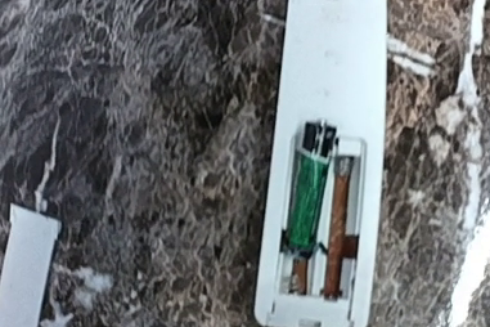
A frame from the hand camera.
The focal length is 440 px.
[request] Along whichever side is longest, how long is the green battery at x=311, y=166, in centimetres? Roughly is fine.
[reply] Around 4 cm long.
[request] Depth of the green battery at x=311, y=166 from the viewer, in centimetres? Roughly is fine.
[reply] Estimated at 13 cm.
